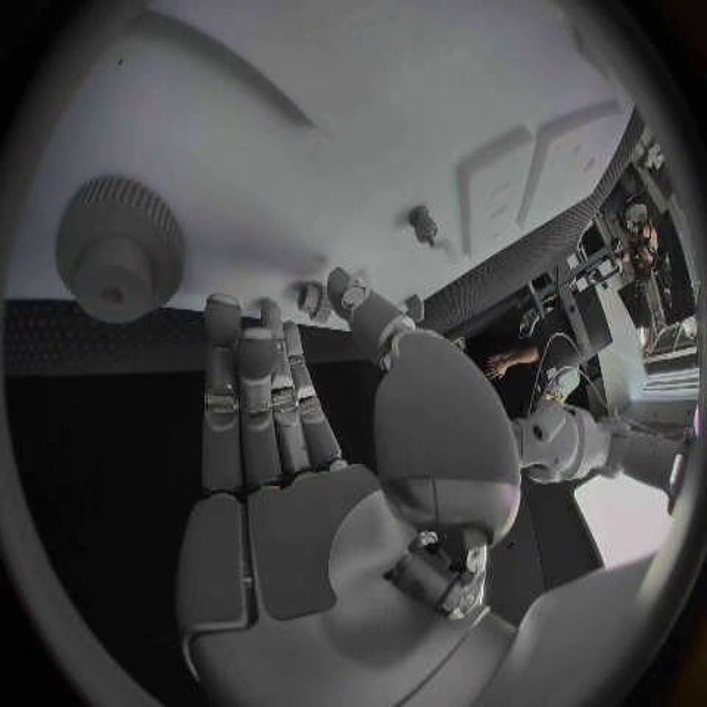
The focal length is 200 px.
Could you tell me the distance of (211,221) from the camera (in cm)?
6.7

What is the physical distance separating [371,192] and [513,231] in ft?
0.633

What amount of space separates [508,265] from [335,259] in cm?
33.2

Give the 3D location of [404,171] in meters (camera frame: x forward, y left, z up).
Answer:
(0.081, -0.028, 0.072)

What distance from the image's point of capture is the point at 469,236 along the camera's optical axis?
0.140 meters

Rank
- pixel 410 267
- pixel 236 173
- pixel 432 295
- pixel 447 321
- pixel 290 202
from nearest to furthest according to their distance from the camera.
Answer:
1. pixel 236 173
2. pixel 290 202
3. pixel 410 267
4. pixel 432 295
5. pixel 447 321

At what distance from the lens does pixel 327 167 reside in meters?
0.069

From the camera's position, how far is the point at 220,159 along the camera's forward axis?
0.048 m

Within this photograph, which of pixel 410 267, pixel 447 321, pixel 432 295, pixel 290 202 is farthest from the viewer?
pixel 447 321

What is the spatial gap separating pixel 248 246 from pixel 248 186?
0.100 ft

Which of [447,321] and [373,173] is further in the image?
[447,321]

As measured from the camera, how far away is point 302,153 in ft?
0.199

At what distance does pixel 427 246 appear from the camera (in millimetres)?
148

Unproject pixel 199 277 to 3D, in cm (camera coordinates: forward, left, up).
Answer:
(9.0, 8.2, 3.4)

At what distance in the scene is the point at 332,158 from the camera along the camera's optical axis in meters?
0.066

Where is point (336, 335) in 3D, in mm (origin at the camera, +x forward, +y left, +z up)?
(265, 14, 20)

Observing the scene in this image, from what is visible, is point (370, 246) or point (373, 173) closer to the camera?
point (373, 173)

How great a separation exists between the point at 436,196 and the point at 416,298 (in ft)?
0.443

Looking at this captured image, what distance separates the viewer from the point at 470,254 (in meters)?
0.170

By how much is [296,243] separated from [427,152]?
0.257 feet

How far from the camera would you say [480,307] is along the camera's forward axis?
50.8cm

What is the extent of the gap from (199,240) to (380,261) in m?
0.122

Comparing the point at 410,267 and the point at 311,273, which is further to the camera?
the point at 410,267
